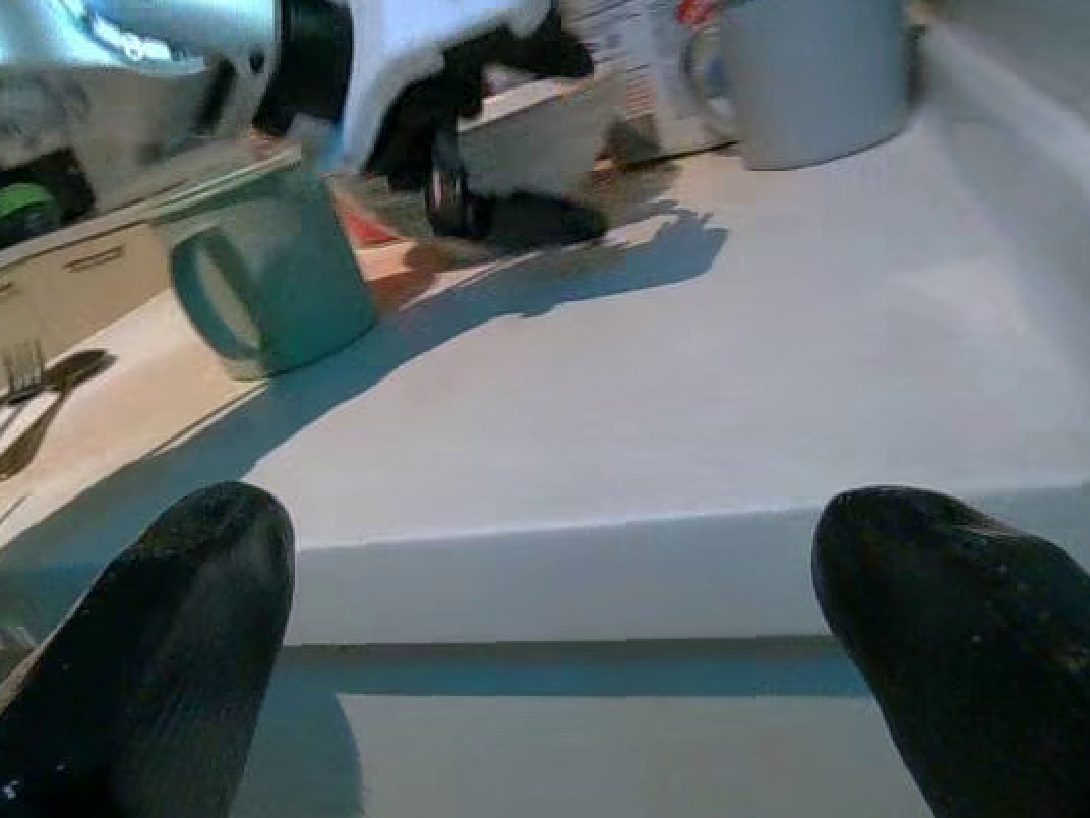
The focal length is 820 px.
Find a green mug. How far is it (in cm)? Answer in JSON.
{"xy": [267, 281], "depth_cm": 34.9}
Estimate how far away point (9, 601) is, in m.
0.29
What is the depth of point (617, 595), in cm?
19.5
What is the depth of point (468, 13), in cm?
24.1
